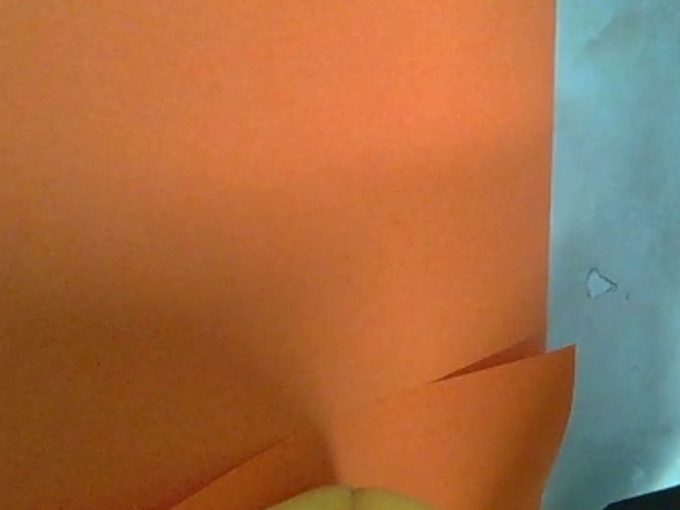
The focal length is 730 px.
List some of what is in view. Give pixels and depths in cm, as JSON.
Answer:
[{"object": "partly folded orange-red paper sheet", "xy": [176, 145], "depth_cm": 7.3}]

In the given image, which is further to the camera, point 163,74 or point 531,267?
point 531,267

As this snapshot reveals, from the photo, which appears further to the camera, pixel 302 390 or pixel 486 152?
pixel 486 152

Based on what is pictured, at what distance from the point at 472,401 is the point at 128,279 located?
6.3cm

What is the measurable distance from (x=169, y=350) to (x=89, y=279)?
0.039ft

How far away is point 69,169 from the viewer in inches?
2.59

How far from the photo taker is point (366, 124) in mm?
91

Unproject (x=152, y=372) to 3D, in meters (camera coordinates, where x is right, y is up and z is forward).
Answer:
(-0.019, -0.012, 0.074)

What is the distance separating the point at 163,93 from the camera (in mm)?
71

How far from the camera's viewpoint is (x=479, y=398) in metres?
0.115

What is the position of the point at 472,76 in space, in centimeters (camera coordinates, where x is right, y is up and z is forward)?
(1.9, 2.6, 10.5)

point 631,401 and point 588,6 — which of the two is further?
point 631,401

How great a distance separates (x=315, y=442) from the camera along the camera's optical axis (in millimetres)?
92

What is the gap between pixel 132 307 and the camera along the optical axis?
0.236 ft

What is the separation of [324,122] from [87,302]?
3.5 cm

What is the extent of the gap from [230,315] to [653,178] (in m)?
0.108

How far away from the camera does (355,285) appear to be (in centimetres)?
9.3

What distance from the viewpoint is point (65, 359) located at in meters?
0.068
